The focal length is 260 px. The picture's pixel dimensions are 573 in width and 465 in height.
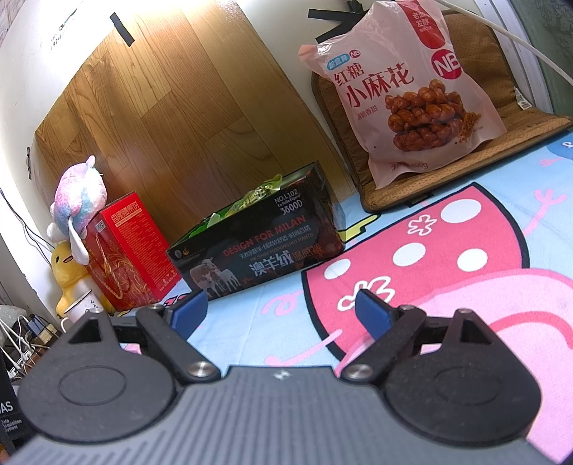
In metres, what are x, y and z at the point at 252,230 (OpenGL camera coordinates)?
(-0.027, -0.001, -0.273)

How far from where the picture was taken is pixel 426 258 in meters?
0.179

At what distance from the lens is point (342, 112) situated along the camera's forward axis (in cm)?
37.8

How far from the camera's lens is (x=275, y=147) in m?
0.425

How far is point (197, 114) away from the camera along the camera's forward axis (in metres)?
0.409

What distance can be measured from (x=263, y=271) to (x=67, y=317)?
0.477m

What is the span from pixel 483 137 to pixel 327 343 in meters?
0.322

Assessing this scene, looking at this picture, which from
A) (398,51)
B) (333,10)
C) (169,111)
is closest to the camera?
(398,51)

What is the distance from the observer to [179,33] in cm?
35.4

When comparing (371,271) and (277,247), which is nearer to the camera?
(371,271)

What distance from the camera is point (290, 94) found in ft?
1.225

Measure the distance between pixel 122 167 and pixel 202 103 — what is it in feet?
0.796

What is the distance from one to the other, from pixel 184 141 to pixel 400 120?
1.154 ft

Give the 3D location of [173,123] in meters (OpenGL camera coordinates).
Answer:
(-0.189, 0.189, -0.423)

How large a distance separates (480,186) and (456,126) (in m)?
0.102

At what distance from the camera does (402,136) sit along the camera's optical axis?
0.982 feet

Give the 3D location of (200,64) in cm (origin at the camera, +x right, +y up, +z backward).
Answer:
(-13.3, 27.7, -37.2)

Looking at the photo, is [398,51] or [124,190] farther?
[124,190]

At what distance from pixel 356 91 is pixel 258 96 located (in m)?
0.155

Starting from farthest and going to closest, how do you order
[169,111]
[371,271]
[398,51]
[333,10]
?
[169,111] → [333,10] → [398,51] → [371,271]

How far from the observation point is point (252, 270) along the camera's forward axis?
293 mm

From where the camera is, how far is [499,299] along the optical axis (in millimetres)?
108
